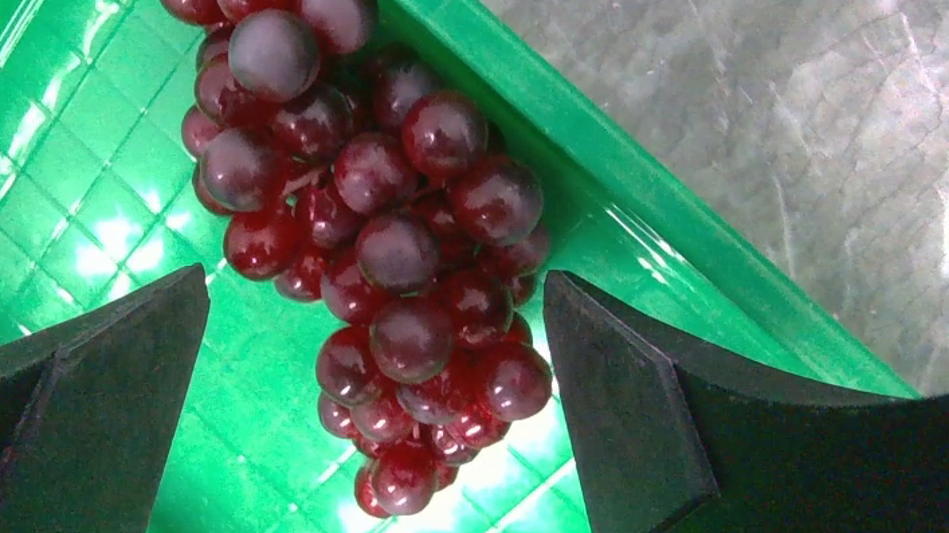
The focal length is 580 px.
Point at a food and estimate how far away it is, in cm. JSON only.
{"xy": [369, 188], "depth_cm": 13.8}
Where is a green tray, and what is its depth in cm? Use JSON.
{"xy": [10, 208], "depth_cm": 22.6}
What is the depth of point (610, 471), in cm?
10.4
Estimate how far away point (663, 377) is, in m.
0.08
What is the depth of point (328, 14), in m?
0.13
